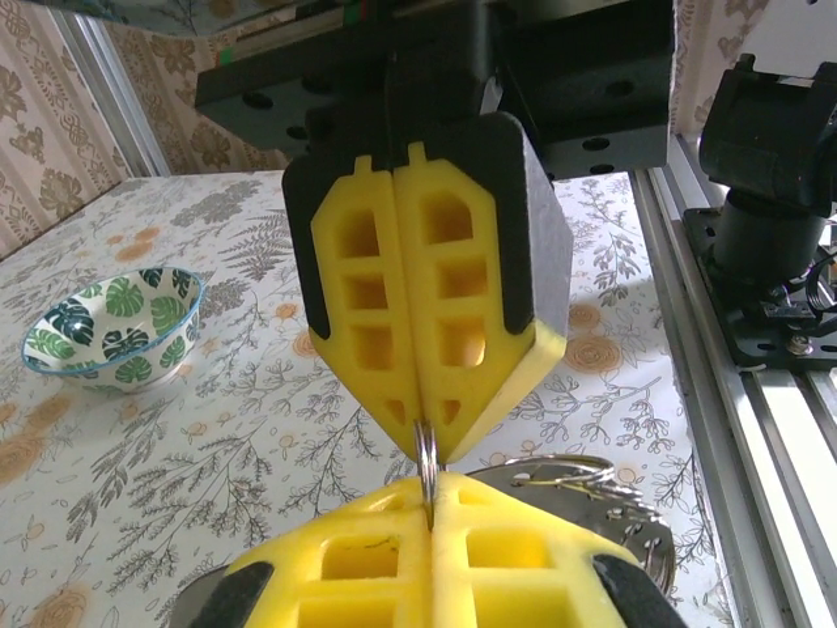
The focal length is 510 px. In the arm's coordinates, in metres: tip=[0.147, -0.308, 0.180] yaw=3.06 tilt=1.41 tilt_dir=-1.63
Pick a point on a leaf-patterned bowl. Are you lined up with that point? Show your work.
Leaf-patterned bowl: pixel (120, 334)
Spot straight below the gripper: below the image
Gap right in the image ≈ -0.271 m
Gap up in the image ≈ 0.266 m
Image right, in the arm's axes = (cos(yaw), sin(yaw)) = (cos(3.06), sin(3.06)) = (-0.997, 0.082)
Image up, in the arm's axes = (-sin(yaw), cos(yaw)) = (-0.082, -0.997)
Move = gap right × image right + gap up × image up = -0.271 × (-0.997, 0.082) + 0.266 × (-0.082, -0.997) = (0.248, -0.287) m
Target = tip + move = (0.147, -0.308) + (0.248, -0.287) = (0.395, -0.595) m
Distance to move = √(0.248² + (-0.287)²) = 0.379 m
Lined up (within 0.02 m)? 0.379 ≥ 0.02, so no
